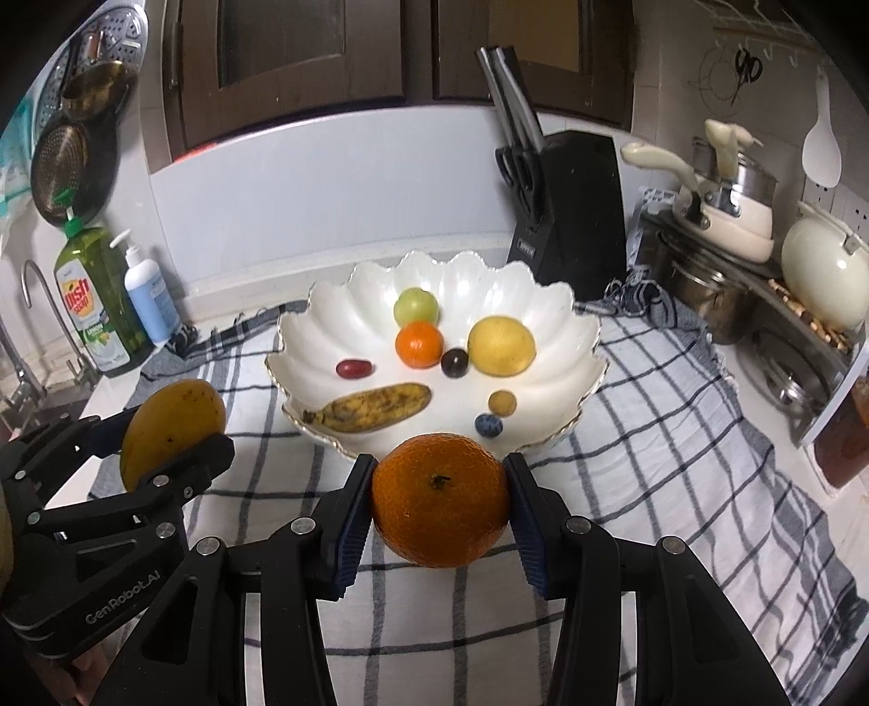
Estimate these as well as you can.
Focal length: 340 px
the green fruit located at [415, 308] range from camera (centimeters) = 34.0
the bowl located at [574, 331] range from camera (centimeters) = 29.3
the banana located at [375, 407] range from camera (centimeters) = 24.7
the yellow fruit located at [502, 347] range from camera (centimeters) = 28.2
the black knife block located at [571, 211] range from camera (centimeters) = 33.0
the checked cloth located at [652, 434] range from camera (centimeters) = 26.4
